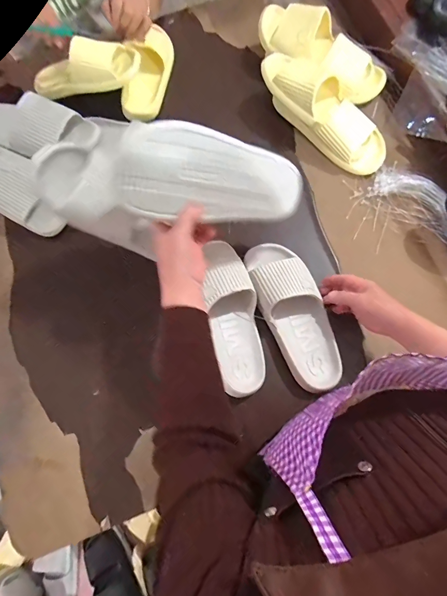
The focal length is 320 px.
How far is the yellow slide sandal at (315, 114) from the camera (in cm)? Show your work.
Opposite edges: (264, 57), (381, 166)
Physical size ≈ 32.0 cm
Size in pixels = √((381 − 264)² + (166 − 57)²) = 160 px
Distance from the camera = focal length × physical size ÷ size in pixels = 320 × 32.0 ÷ 160 = 64.0 cm
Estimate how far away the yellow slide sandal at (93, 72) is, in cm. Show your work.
Opposite edges: (35, 75), (140, 59)
Physical size ≈ 21.5 cm
Size in pixels = √((140 − 35)² + (75 − 59)²) = 106 px
Distance from the camera = focal length × physical size ÷ size in pixels = 320 × 21.5 ÷ 106 = 64.9 cm
